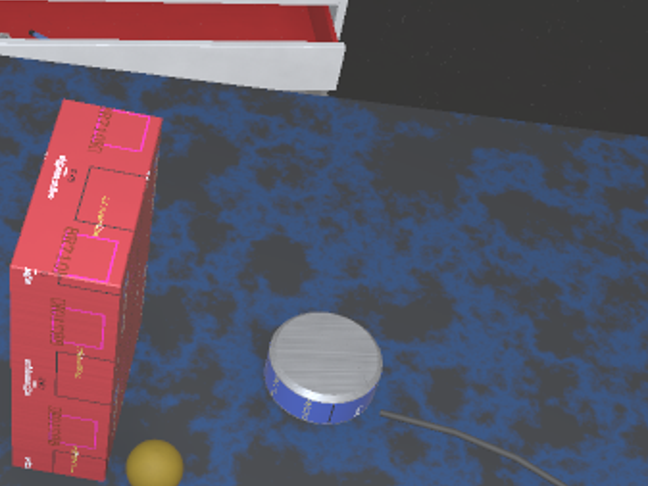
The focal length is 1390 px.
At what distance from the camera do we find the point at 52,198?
83.6 centimetres

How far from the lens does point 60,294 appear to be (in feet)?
2.657

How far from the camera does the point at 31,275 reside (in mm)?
800

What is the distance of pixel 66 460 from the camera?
3.072 feet

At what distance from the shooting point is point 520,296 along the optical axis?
1.139 meters

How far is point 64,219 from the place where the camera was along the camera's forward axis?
32.54 inches

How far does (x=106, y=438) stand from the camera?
91.3 centimetres

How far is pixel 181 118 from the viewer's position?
1212mm
